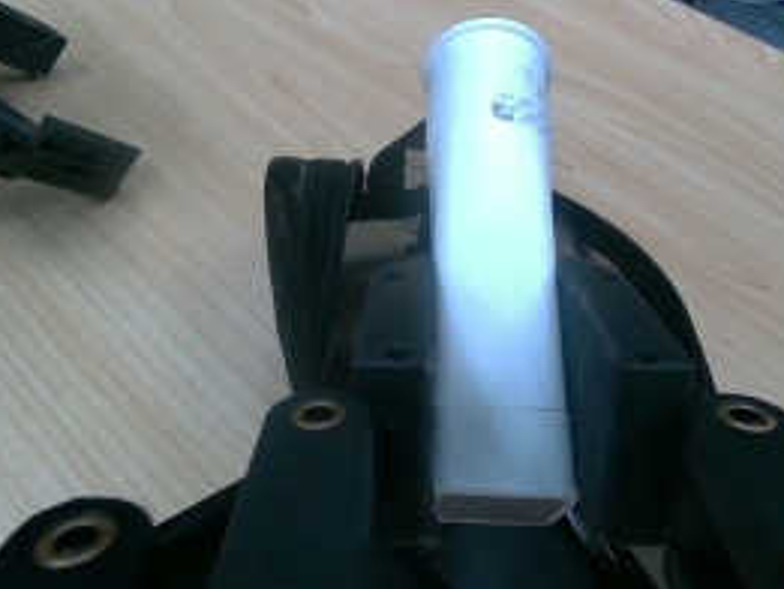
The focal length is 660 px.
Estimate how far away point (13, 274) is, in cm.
23.6
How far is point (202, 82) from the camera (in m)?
0.318
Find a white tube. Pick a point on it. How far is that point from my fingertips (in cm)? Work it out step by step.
Where the fingertips would meet: pixel (480, 322), depth: about 11.2 cm
White tube: pixel (491, 223), depth: about 11.2 cm
Forward = object depth - fingertip depth = 11.2 - 11.2 = 0.0 cm
Right of the fingertips: about 0.2 cm
Down from the fingertips: about -1.7 cm
Distance = sqrt(forward^2 + right^2 + down^2) = sqrt(0.0^2 + 0.2^2 + (-1.7)^2) = 1.7 cm
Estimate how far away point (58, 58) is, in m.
0.320
